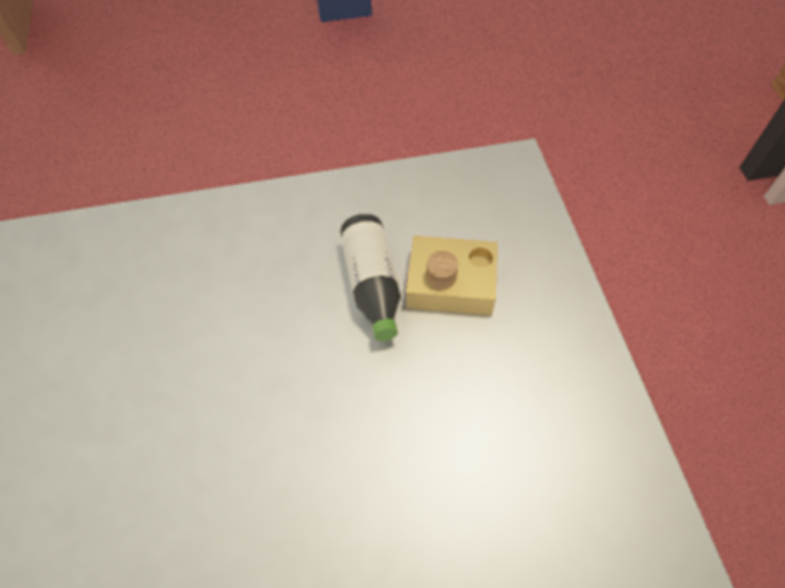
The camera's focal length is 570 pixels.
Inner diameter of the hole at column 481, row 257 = 1.3 inches
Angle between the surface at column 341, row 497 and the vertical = 90 degrees
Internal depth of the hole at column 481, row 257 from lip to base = 0.7 inches
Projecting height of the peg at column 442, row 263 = 1.1 inches
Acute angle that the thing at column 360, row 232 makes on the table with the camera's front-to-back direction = 9 degrees
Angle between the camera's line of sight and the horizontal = 57 degrees
